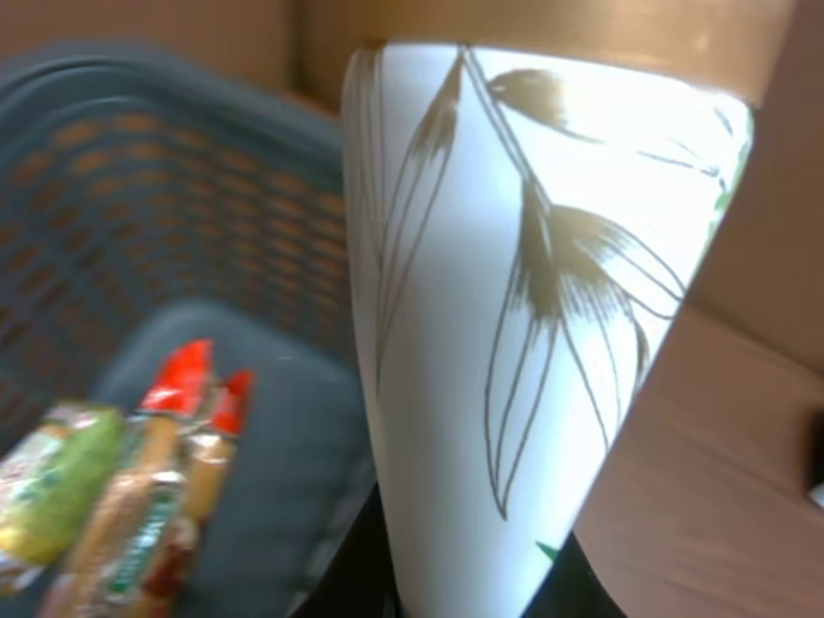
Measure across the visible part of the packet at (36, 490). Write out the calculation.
Real span ~ 7.1 cm
Opposite edges: (5, 459), (77, 531)
Apparent span = sqrt((77 - 5)**2 + (531 - 459)**2) = 102 px
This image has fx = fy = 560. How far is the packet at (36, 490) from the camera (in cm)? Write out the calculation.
Depth = focal length * real span / apparent span = 560 * 7.1 / 102 = 39.0 cm
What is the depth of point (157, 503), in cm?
40.0
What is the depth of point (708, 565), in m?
0.535
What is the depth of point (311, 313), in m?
0.473
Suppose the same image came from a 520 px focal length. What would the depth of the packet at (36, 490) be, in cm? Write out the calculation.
Depth = focal length * real span / apparent span = 520 * 7.1 / 102 = 36.2 cm
